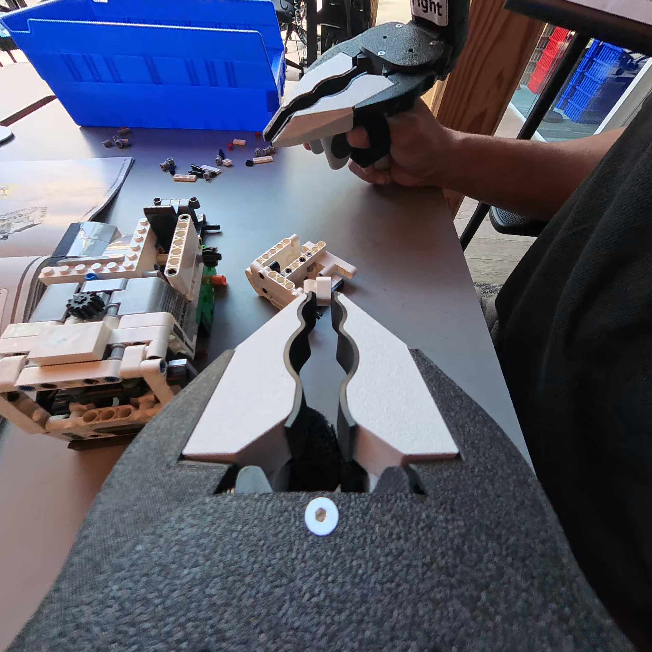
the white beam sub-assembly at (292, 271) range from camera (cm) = 20.8
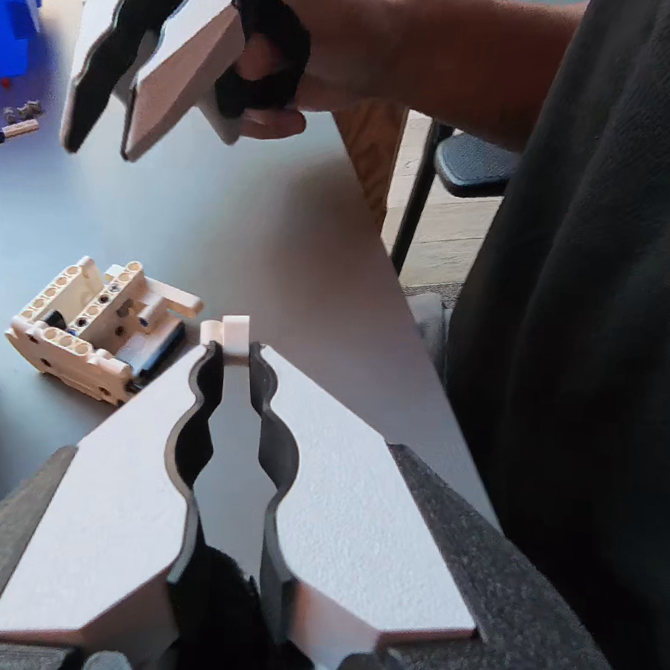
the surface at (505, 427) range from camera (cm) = 29.1
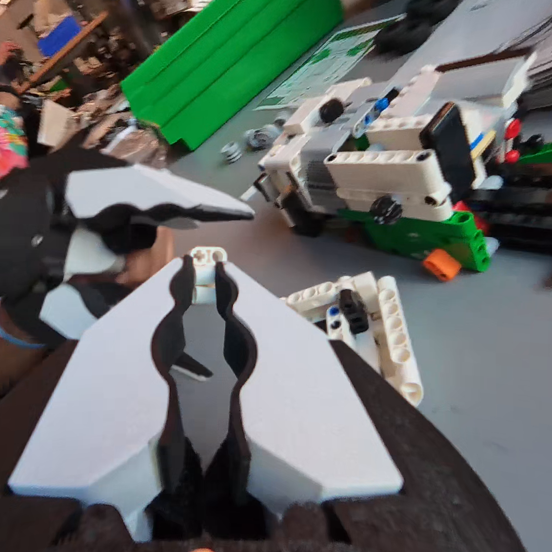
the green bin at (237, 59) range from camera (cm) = 51.1
